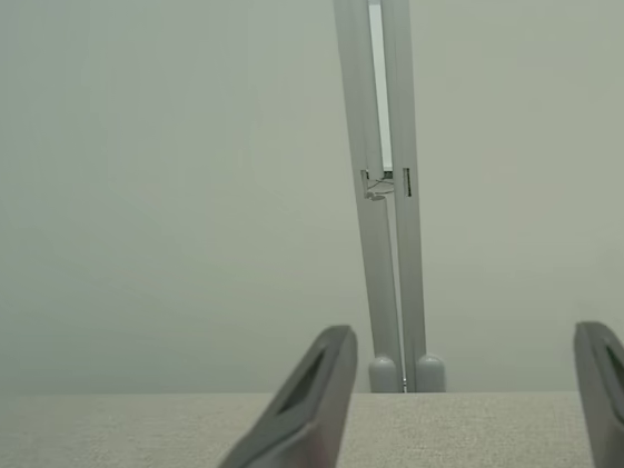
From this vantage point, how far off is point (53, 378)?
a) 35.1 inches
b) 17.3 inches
a)

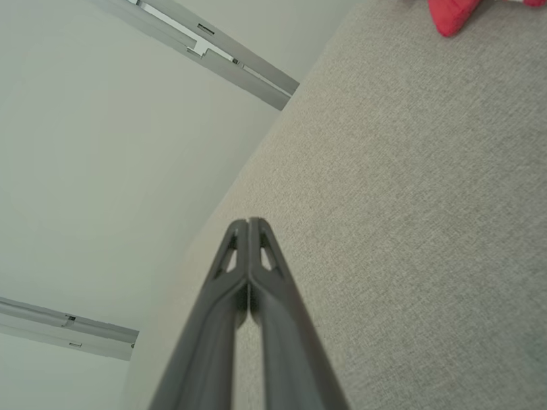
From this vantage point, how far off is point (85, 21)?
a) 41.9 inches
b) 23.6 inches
b)

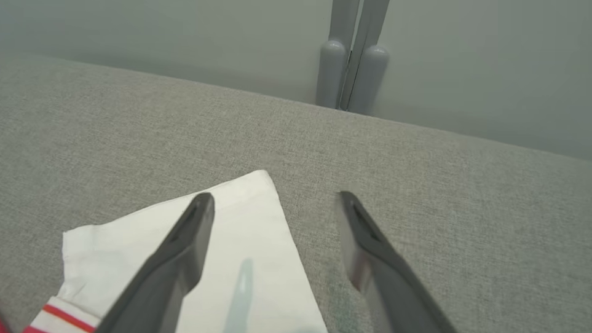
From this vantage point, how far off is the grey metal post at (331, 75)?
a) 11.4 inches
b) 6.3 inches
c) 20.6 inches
c)

